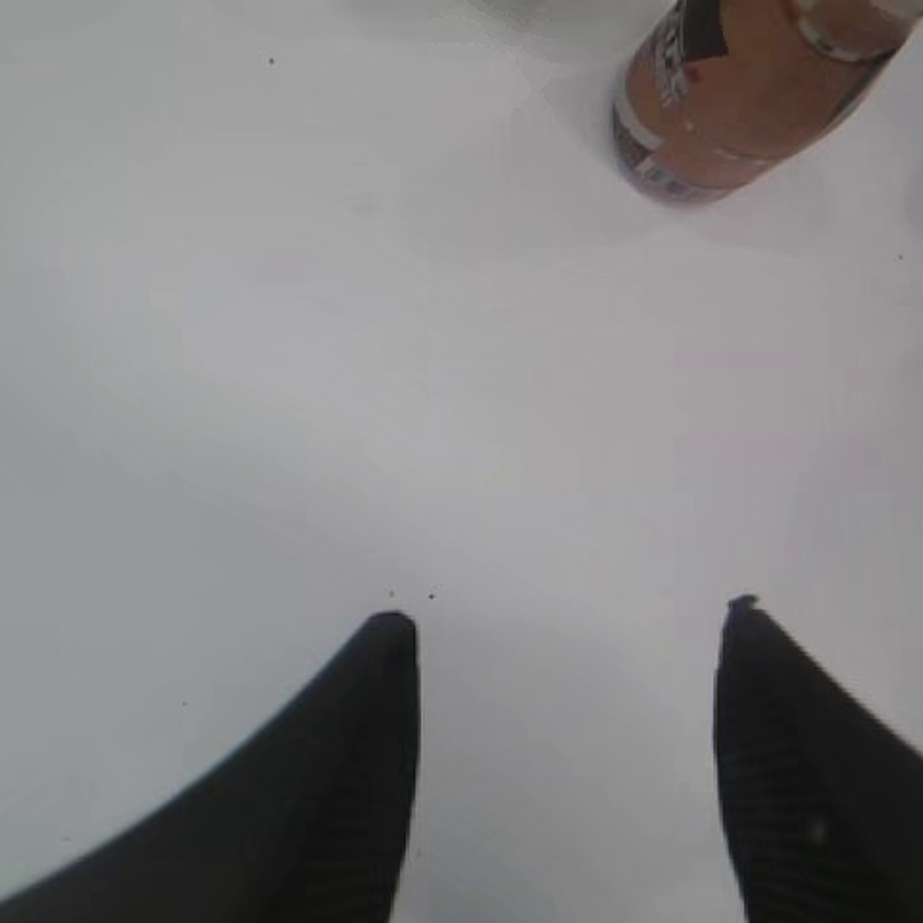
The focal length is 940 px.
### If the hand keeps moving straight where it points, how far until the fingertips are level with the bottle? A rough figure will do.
0.16 m

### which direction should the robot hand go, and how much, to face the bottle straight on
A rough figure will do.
right: 0.04 m, then up: 0.07 m

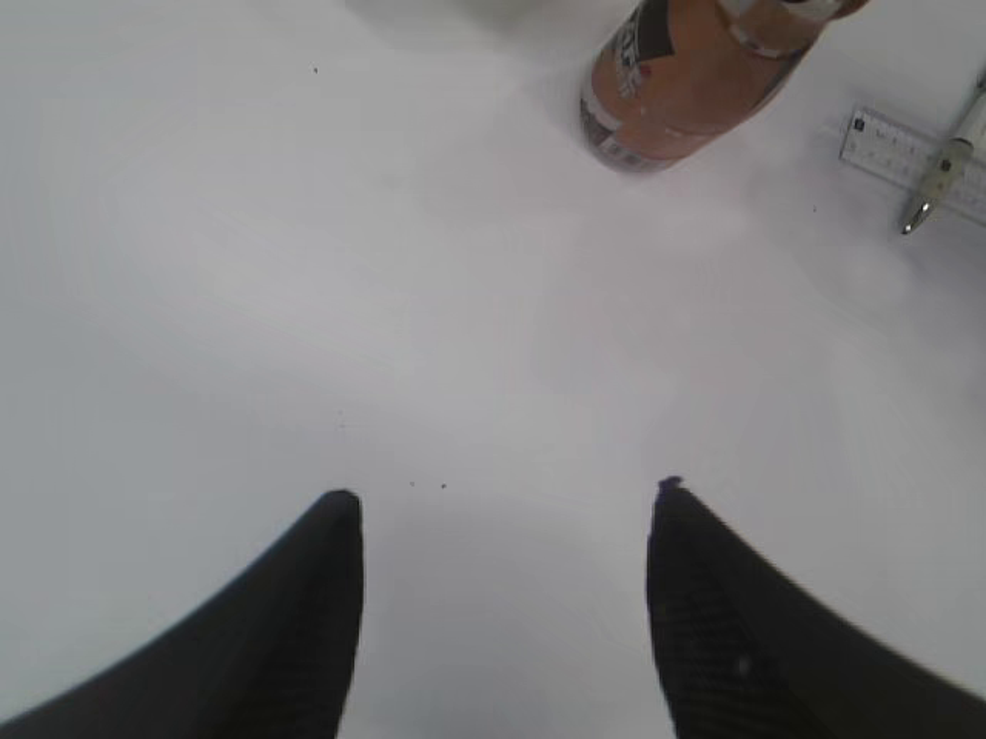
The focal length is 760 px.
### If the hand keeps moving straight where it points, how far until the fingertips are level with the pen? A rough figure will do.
0.27 m

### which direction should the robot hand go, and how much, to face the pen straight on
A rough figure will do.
right: 0.22 m, then up: 0.03 m

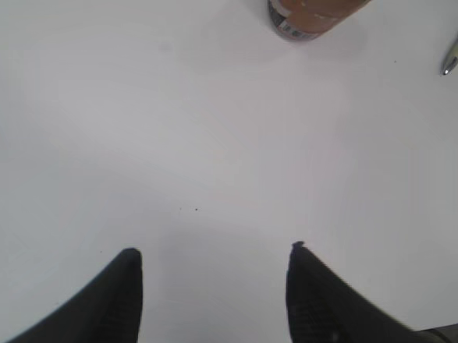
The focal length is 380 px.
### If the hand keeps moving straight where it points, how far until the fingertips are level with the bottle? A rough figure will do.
0.19 m

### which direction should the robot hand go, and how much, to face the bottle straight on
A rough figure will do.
right: 0.06 m, then up: 0.08 m

